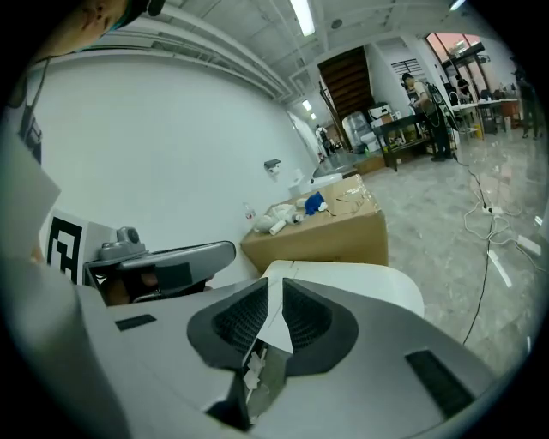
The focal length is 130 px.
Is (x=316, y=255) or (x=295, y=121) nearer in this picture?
(x=316, y=255)

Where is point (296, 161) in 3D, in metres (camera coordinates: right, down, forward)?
(0.434, -1.068, 2.364)

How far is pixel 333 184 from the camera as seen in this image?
91.5 centimetres

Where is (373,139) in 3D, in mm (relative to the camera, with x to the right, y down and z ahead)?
(2335, -1820, 2313)

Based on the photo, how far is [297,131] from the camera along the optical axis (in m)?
3.315

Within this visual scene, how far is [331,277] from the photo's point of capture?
48.4 centimetres

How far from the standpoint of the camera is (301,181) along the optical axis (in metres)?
1.376

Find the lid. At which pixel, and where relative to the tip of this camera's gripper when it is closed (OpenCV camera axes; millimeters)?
(360,279), offset (340, 186, 307)

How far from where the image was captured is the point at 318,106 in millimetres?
3761

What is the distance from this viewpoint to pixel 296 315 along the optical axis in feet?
0.274

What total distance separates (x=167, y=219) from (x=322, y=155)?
5841 mm

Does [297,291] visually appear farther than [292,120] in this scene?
No

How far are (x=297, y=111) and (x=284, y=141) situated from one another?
2981mm

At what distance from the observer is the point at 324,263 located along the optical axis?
550 millimetres

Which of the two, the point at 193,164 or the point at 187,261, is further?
the point at 193,164

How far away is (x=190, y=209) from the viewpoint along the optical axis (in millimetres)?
649

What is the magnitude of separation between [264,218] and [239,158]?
673 mm

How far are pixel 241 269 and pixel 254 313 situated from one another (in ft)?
2.588
